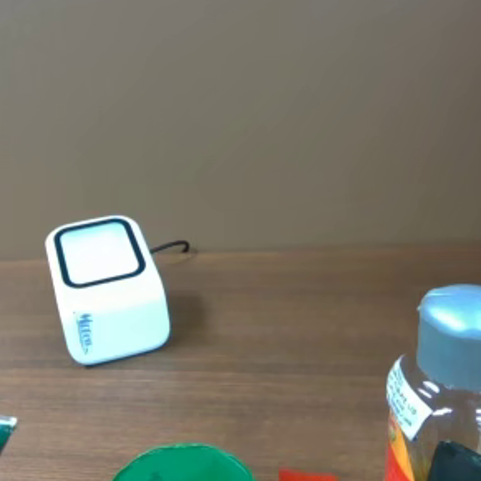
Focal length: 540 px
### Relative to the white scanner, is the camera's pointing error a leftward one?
no

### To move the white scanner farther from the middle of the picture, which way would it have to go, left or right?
left

